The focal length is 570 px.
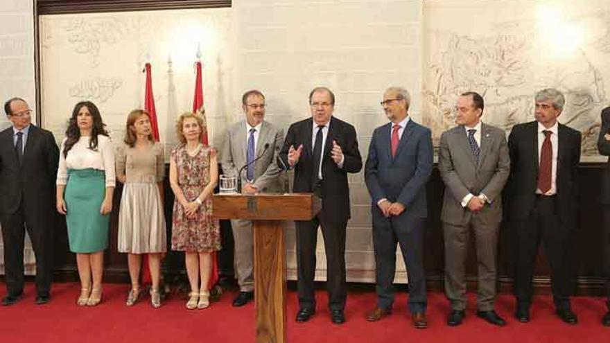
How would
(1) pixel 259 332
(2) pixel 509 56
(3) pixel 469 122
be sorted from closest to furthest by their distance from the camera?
(1) pixel 259 332 → (3) pixel 469 122 → (2) pixel 509 56

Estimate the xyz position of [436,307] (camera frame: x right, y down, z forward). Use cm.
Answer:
(100, 103, 435)

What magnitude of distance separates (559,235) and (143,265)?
3.23 metres

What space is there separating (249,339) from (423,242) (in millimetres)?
1850

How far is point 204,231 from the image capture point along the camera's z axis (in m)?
4.30

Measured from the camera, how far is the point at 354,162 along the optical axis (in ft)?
13.1

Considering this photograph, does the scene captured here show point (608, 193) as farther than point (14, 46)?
No

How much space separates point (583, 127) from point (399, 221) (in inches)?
74.1

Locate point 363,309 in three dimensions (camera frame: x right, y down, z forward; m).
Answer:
(0.44, 1.04, 4.31)

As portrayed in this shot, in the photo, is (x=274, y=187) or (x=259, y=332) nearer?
(x=259, y=332)

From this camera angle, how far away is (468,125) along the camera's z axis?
396 cm

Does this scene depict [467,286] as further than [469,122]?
Yes

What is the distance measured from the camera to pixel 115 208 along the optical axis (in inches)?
203

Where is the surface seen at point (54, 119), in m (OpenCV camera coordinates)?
(-2.27, -0.47, 5.19)

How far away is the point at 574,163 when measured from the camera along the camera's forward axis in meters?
3.98

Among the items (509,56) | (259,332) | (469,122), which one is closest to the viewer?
(259,332)

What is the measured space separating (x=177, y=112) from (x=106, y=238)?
1269 mm

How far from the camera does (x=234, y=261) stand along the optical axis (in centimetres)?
480

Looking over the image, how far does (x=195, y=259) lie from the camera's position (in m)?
4.41

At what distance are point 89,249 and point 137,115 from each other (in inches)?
43.6

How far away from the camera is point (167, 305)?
14.5 feet

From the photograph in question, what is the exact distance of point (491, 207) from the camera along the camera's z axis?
12.8 feet

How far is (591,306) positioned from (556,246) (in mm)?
755
